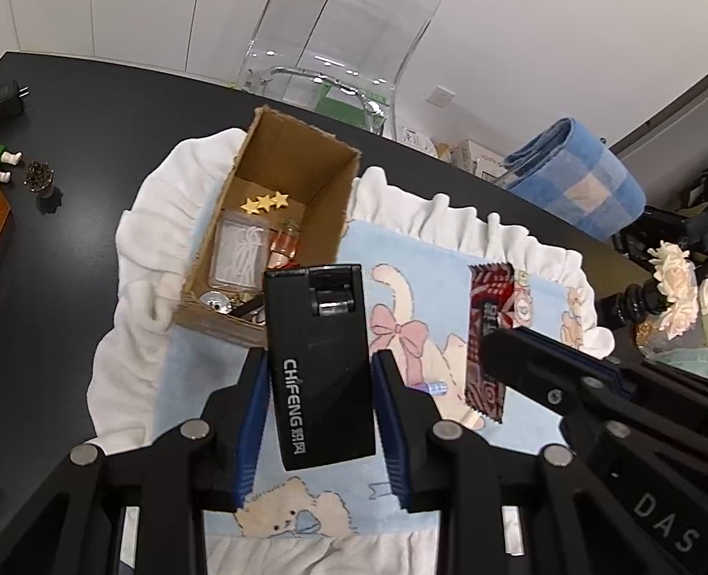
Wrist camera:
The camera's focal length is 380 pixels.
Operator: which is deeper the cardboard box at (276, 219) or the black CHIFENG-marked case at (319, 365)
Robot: cardboard box
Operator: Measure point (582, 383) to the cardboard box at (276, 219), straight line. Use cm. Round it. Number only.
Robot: 38
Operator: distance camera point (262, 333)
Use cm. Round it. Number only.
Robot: 28
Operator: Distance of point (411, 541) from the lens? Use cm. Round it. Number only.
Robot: 39
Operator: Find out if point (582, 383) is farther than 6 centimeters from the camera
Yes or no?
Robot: yes
